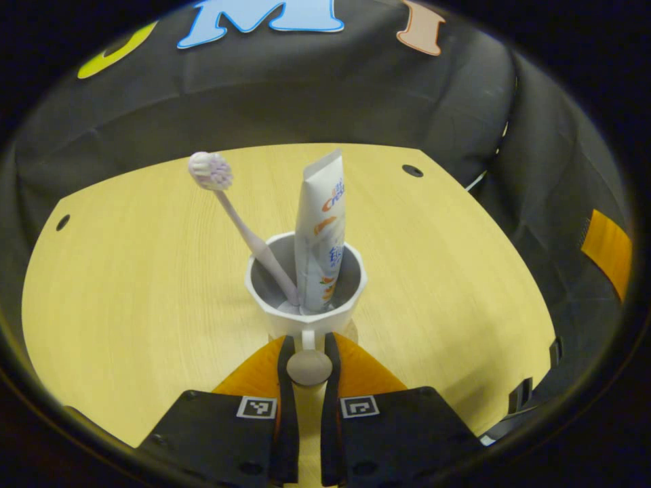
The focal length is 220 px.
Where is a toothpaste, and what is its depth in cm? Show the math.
Location: (319, 232)
Opposite edges: (295, 230), (343, 233)
Size in the image = √((343 - 295)² + (233 - 230)²) = 48 px
Real size ≈ 2.4 cm
Depth = focal length × real size / size in the image = 220 × 2.4 / 48 = 11.0 cm
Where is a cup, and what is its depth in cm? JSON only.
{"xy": [298, 326], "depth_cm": 11.8}
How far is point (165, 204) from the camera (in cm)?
33.4
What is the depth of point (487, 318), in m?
0.246
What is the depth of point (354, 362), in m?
0.100
